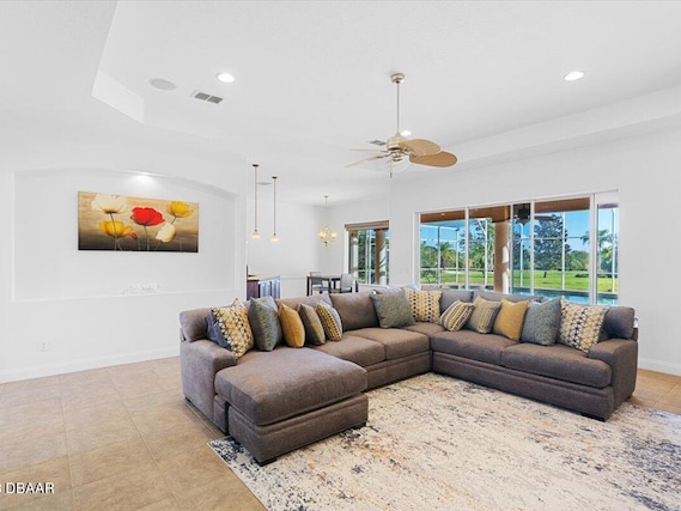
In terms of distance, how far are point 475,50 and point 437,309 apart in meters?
3.09

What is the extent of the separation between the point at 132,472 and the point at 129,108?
3.42m

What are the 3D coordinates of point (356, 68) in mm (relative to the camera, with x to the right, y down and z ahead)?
(143, -1692, 3405)

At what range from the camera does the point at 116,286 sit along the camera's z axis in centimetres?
491

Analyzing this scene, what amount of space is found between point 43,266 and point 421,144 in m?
4.46

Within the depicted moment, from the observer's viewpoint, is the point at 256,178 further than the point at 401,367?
Yes

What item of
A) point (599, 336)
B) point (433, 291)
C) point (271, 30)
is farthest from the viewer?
point (433, 291)

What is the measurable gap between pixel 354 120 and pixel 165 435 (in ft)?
12.8

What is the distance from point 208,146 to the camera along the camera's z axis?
5.00 meters

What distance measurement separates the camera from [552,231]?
5.49 metres

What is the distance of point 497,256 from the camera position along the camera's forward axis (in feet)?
20.6

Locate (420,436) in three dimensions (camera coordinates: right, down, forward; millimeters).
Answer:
(610, 1372, 2852)

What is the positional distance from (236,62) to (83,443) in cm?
325

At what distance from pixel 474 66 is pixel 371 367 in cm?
301

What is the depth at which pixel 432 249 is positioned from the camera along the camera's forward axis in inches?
297

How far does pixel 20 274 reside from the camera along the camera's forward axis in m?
4.23

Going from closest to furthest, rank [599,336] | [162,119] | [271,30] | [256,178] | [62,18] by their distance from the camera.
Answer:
1. [62,18]
2. [271,30]
3. [599,336]
4. [162,119]
5. [256,178]

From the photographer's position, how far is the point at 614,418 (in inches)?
125

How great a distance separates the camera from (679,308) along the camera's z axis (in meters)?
4.31

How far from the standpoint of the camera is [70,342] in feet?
14.5

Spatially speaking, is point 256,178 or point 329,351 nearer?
point 329,351

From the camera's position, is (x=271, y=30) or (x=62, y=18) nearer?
(x=62, y=18)

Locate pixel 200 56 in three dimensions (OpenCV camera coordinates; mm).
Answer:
(-1181, -1678, 3171)
